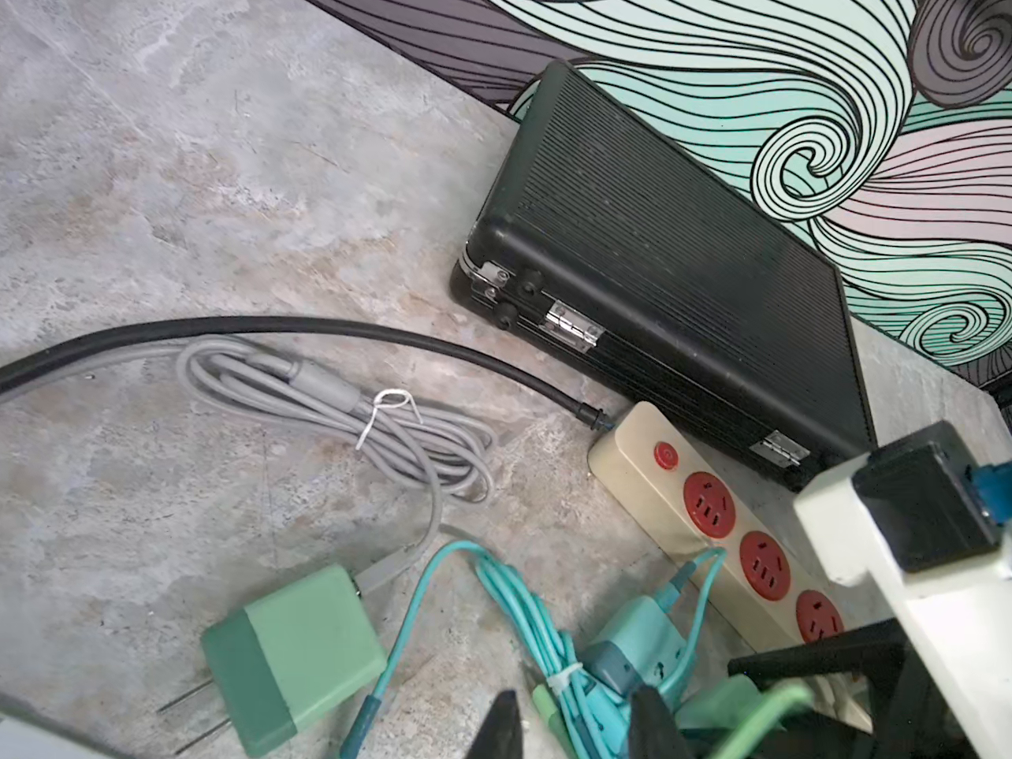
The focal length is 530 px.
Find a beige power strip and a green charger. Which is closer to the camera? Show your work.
Beige power strip: pixel (778, 607), depth ≈ 28.9 cm
Green charger: pixel (295, 650), depth ≈ 17.2 cm
Comparison: 17.2 < 28.9
Closer to the camera: green charger
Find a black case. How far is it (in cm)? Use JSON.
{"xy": [620, 259], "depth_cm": 30.6}
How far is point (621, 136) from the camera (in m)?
0.376
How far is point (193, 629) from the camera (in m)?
0.184
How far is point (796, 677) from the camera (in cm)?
21.9
